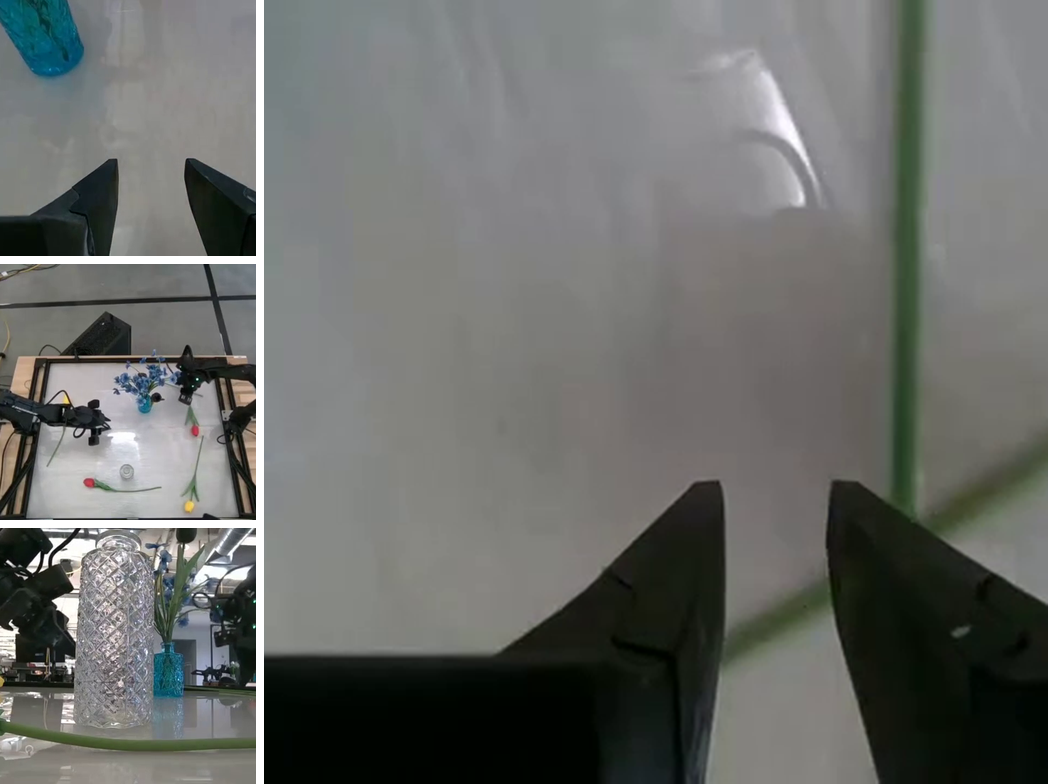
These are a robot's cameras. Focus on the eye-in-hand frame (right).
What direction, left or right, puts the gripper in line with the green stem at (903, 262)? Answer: right
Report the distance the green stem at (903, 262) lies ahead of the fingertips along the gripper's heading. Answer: 0.031 meters
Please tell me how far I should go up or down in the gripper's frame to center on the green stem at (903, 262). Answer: 0.035 meters up
